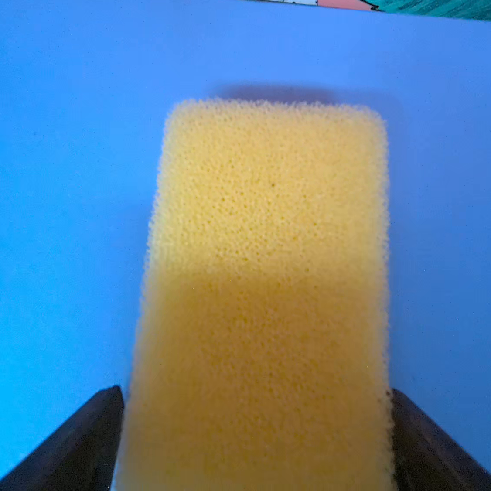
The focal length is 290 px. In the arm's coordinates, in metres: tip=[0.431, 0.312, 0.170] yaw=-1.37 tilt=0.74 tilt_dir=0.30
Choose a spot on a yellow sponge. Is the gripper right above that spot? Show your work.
Yellow sponge: at (303, 310)
Going straight down, the gripper lands at: (243, 406)
Gap right in the image ≈ 0.019 m
Gap up in the image ≈ 0.027 m
Image right, in the arm's axes = (cos(yaw), sin(yaw)) = (cos(-1.37), sin(-1.37)) = (0.199, -0.980)
Image up, in the arm's axes = (-sin(yaw), cos(yaw)) = (0.980, 0.199)
Move = gap right * image right + gap up * image up = 0.019 * (0.199, -0.980) + 0.027 * (0.980, 0.199) = (0.030, -0.013) m
New position = tip + move = (0.431, 0.312) + (0.030, -0.013) = (0.461, 0.299) m
Distance to move = sqrt(0.030^2 + (-0.013)^2) = 0.033 m
Lined up (within 0.02 m)? 0.033 >= 0.02, so no
